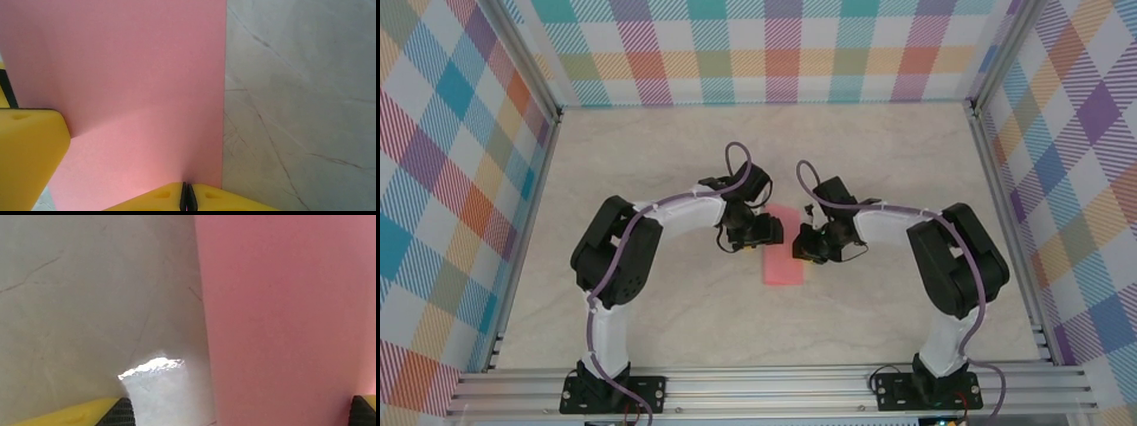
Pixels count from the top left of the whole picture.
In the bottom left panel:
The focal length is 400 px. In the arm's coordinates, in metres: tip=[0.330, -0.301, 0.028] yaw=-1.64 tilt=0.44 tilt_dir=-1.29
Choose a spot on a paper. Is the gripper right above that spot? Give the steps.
Paper: pixel (334, 222)
Going straight down, the gripper lands at: (224, 394)
Offset right in the picture ≈ 0.027 m
Offset up in the picture ≈ 0.042 m
Picture right, in the arm's axes = (cos(yaw), sin(yaw)) = (cos(-1.64), sin(-1.64)) = (-0.069, -0.998)
Picture up, in the arm's axes = (-sin(yaw), cos(yaw)) = (0.998, -0.069)
Move = offset right * picture right + offset up * picture up = 0.027 * (-0.069, -0.998) + 0.042 * (0.998, -0.069) = (0.040, -0.030) m
New position = tip + move = (0.330, -0.301) + (0.040, -0.030) = (0.370, -0.331) m
Length of the move = sqrt(0.040^2 + (-0.030)^2) = 0.050 m
Lined up (within 0.02 m)? 0.050 >= 0.02, so no
